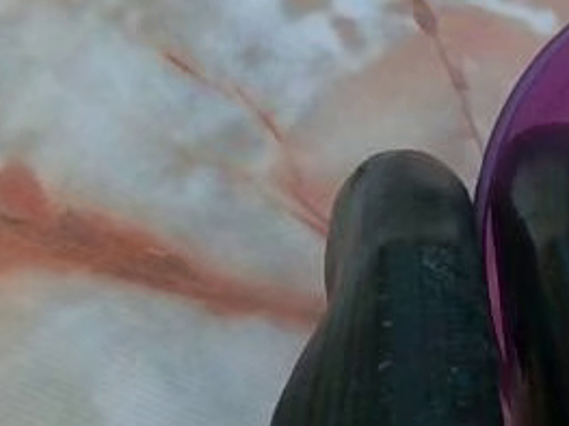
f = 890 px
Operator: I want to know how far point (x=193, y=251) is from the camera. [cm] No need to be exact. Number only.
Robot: 18
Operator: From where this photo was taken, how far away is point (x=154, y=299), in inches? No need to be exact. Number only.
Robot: 7
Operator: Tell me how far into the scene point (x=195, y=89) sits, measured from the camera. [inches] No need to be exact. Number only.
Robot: 8
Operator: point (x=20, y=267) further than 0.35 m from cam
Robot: No
